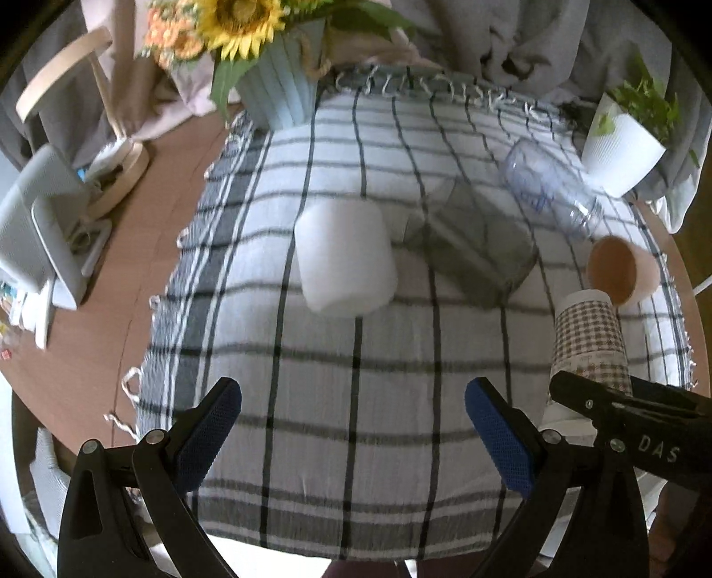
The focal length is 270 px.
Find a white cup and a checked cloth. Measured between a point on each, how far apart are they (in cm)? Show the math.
White cup: at (345, 254), depth: about 16.3 cm
Checked cloth: at (352, 452), depth: about 16.6 cm
Difference in the image plane: about 13.1 cm
Depth difference = 16.6 - 16.3 = 0.3 cm
Distance = sqrt(difference in the image plane^2 + depth difference^2) = sqrt(13.1^2 + 0.3^2) = 13.1 cm
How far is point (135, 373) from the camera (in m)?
0.190
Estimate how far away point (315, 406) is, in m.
0.179
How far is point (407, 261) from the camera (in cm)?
22.4
